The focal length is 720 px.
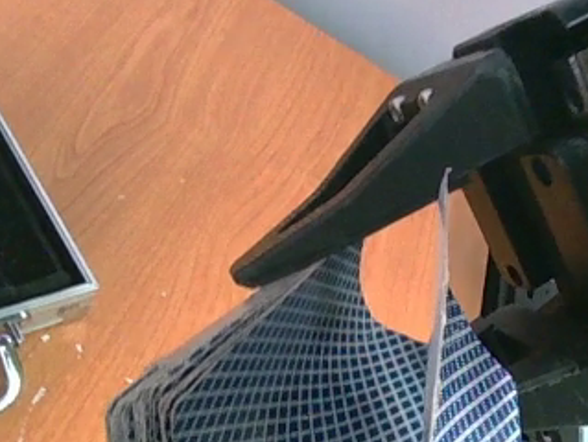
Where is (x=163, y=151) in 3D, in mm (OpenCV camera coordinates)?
(-89, -47, 532)

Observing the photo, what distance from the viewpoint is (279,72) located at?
64.8 cm

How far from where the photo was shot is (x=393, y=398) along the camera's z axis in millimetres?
165

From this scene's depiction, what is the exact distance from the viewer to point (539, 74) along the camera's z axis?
0.553 feet

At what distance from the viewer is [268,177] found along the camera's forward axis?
0.563m

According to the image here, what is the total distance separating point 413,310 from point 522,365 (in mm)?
369

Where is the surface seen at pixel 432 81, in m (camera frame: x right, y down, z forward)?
(0.034, -0.034, 0.177)

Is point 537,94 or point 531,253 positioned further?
point 531,253

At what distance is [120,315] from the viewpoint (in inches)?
17.20

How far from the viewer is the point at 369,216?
0.161m

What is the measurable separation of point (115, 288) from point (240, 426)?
325 millimetres

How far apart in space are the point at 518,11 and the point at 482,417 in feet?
2.117

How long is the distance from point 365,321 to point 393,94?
0.212 ft

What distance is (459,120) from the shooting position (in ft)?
0.507

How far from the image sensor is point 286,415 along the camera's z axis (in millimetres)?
145

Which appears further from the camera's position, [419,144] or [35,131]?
[35,131]

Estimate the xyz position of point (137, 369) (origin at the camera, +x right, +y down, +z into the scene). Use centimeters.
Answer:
(-8.8, 8.5, 42.0)

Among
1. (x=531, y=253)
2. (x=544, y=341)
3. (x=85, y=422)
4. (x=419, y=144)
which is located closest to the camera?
(x=419, y=144)

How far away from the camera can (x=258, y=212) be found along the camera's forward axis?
1.753ft

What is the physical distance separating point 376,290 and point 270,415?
40.0 cm

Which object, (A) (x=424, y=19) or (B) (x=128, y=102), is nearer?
(B) (x=128, y=102)

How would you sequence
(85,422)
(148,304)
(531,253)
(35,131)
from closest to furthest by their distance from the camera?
1. (531,253)
2. (85,422)
3. (148,304)
4. (35,131)

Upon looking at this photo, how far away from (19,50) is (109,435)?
45.5cm
